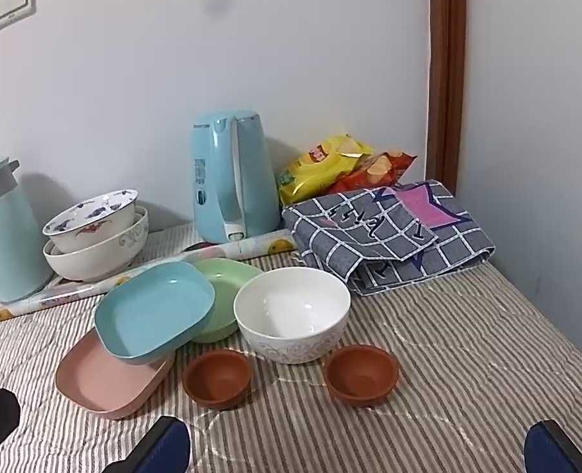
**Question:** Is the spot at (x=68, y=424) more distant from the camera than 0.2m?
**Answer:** yes

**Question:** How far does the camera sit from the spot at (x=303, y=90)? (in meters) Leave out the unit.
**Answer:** 0.708

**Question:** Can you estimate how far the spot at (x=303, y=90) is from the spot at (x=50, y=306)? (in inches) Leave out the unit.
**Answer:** 22.5

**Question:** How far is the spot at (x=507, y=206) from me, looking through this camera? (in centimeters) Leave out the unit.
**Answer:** 63.1

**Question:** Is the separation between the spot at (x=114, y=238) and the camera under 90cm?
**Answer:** yes

